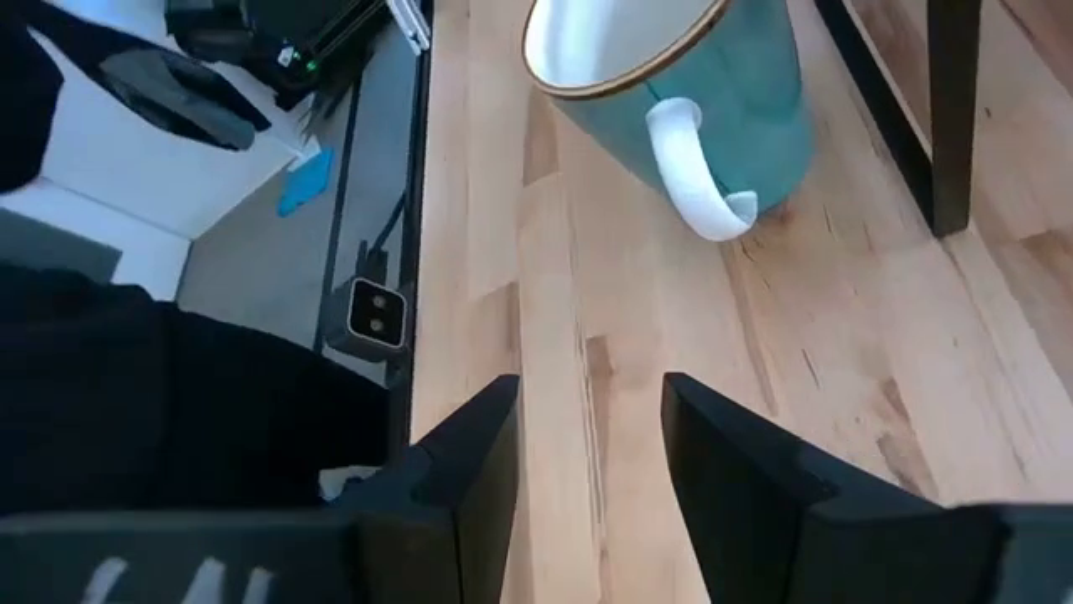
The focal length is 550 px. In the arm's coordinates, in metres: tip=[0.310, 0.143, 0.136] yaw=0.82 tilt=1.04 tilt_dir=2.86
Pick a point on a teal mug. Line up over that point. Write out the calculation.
Teal mug: pixel (668, 74)
Where the gripper would land: (802, 499)
Error right in the picture ~ 0.015 m, ignoring height (the point only appears left of the landing spot because of the viewpoint)
Error up in the picture ~ 0.113 m
Picture right, in the arm's axes = (cos(yaw), sin(yaw)) = (cos(0.82), sin(0.82)) = (0.682, 0.731)
Picture up, in the arm's axes = (-sin(yaw), cos(yaw)) = (-0.731, 0.682)
Move = error right * picture right + error up * picture up = 0.015 * (0.682, 0.731) + 0.113 * (-0.731, 0.682) = (-0.072, 0.088) m
Goal = tip + move = (0.310, 0.143) + (-0.072, 0.088) = (0.238, 0.231) m
Distance to move = sqrt((-0.072)**2 + 0.088**2) = 0.114 m
Lined up already (within 0.02 m)? 0.114 >= 0.02, so no
